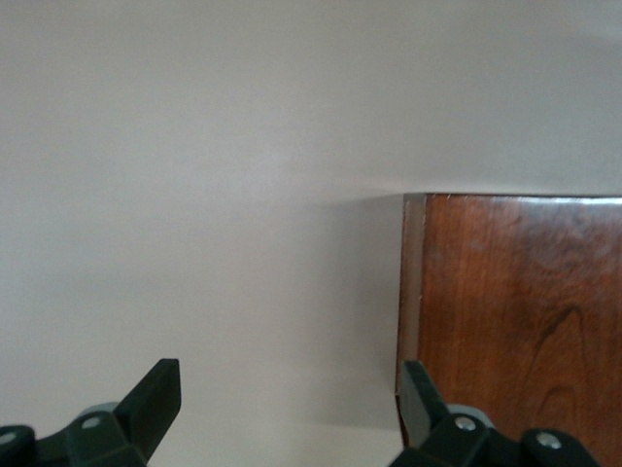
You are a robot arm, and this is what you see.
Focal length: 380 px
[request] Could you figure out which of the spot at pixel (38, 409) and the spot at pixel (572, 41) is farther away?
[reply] The spot at pixel (38, 409).
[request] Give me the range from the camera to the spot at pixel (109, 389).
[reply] 27.9 inches.
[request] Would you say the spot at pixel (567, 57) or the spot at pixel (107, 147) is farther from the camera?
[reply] The spot at pixel (107, 147).
